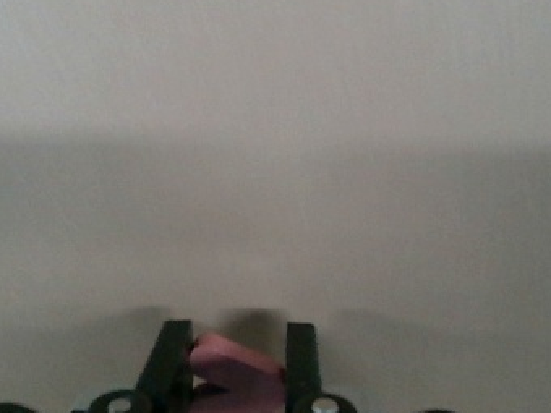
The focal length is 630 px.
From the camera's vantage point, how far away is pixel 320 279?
0.571 ft

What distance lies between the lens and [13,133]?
16.5 centimetres

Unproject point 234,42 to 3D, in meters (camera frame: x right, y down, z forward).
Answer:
(-0.011, -0.043, 0.160)

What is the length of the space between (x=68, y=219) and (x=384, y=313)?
89mm

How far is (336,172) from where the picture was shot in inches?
6.61

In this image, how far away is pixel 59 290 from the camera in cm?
17.4

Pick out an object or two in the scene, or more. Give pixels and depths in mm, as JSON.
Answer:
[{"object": "red foam lowercase letter", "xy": [234, 404], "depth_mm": 155}]

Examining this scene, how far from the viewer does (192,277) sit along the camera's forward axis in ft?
0.568

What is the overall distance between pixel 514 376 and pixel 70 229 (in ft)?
0.424

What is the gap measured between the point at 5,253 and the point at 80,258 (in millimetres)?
20

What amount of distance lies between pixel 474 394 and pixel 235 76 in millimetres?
110

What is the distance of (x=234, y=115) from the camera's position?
6.47 inches

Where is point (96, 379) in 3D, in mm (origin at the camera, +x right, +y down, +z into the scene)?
(-50, 47, 179)

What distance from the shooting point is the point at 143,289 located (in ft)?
0.570

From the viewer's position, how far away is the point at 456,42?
0.529ft
